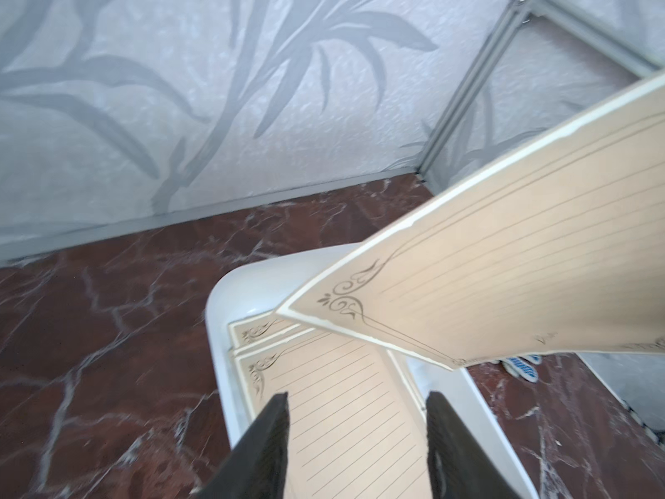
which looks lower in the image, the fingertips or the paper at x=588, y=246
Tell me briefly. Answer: In the image, the fingertips appear lower than the paper at x=588, y=246.
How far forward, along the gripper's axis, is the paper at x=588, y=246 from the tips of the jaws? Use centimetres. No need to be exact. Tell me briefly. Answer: The axial distance from the jaws to the paper at x=588, y=246 is 5 cm.
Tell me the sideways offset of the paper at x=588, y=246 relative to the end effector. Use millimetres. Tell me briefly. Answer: Measured sideways from the fingers, the position of the paper at x=588, y=246 is 106 mm right.
